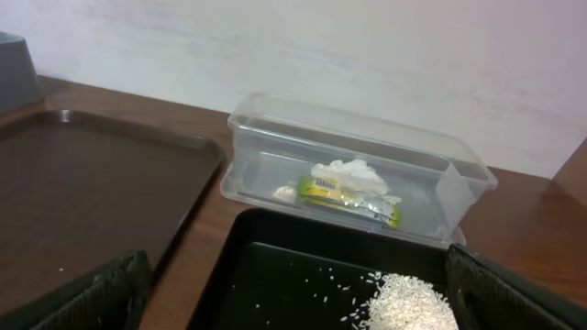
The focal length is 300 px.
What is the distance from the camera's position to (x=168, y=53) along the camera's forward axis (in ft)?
1.841

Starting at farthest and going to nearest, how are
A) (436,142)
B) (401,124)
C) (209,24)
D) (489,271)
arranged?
1. (401,124)
2. (209,24)
3. (436,142)
4. (489,271)

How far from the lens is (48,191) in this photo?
33.3 centimetres

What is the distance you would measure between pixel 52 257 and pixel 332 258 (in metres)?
0.267

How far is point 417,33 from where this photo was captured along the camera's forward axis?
0.505 meters

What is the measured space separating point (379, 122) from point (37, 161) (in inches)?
20.83

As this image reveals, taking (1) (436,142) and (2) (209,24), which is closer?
(1) (436,142)

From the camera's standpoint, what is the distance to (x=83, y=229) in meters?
0.298

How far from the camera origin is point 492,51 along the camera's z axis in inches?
20.15

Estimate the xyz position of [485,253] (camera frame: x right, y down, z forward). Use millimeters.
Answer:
(254, 117, 385)

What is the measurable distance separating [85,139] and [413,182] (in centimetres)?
47.2

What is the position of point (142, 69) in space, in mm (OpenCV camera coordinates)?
(-292, -187, 583)

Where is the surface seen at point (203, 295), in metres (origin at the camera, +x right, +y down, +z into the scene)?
(-0.065, 0.098, 0.220)

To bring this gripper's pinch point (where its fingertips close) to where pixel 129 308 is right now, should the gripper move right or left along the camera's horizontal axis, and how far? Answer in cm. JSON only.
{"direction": "left", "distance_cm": 4.6}

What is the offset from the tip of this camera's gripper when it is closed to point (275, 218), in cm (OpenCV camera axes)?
(-1.5, 2.2, 21.4)

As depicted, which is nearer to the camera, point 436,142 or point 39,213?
point 39,213

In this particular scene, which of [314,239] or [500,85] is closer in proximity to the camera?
[314,239]

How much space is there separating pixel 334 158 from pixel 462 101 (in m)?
0.345

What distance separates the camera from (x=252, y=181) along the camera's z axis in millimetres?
415

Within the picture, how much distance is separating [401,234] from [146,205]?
313 millimetres

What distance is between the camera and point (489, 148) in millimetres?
607

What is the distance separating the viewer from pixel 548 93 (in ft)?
1.777

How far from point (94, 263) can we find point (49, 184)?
144 millimetres

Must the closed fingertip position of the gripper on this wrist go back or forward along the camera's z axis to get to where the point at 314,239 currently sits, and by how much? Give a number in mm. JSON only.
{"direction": "forward", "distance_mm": 219}

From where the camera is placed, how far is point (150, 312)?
0.796 feet

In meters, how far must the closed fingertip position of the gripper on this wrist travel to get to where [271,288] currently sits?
0.204

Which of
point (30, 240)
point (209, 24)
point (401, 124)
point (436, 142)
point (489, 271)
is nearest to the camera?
point (489, 271)
